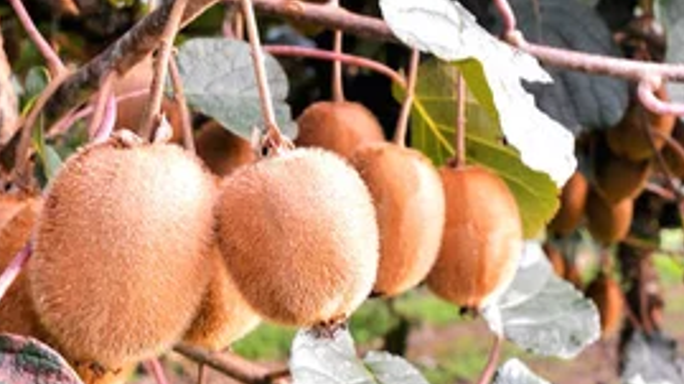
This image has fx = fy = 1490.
### Find the depth of the kiwi fruit at pixel (123, 250). Reply in plain English.
Its depth is about 41.4 cm.

### With the spot at pixel (225, 260) as zero, what's the depth of the spot at pixel (458, 212)? Reply in plain English.
I'd say 12.6 cm.

### Let me know the depth of the spot at pixel (479, 230). Reply in plain English.
56.9 cm, roughly.

### What depth does the camera see the spot at pixel (598, 105) at? Reply in plain English.
I'd say 75.8 cm.

